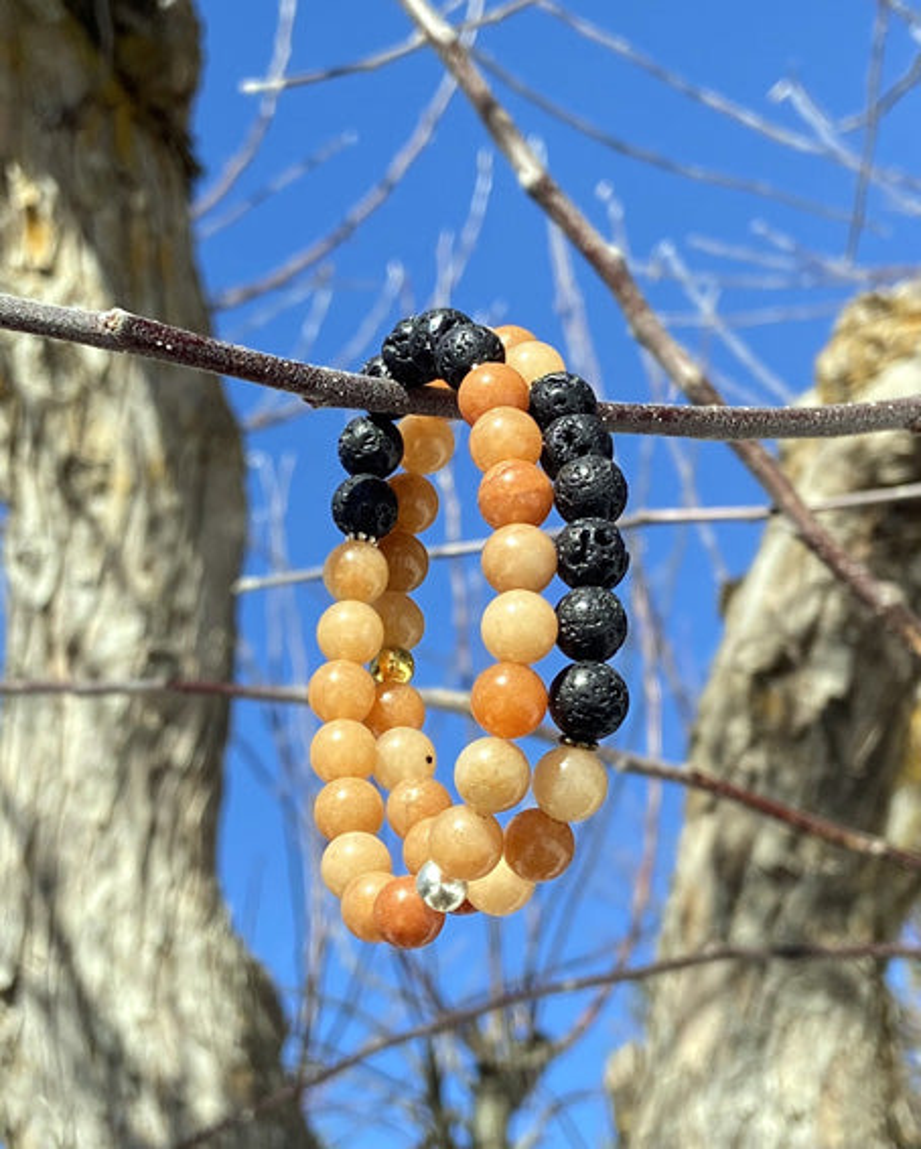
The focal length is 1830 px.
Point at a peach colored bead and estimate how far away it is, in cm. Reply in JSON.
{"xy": [508, 701], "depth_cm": 19.0}
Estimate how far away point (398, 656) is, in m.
0.22
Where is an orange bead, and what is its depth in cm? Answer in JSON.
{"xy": [514, 494], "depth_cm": 19.5}
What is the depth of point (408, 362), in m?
0.20
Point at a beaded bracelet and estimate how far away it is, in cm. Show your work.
Pixel: (510, 632)
Edge pixels: (424, 942), (504, 327)
Apparent span = sqrt((504 - 424)^2 + (942 - 327)^2) = 620 px
Physical span: about 6.6 cm
Distance from the camera = focal length * physical span / apparent span = 1830 * 6.6 / 620 = 19.5 cm
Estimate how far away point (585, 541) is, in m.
0.19
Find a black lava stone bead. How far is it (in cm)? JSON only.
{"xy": [589, 701], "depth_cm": 18.5}
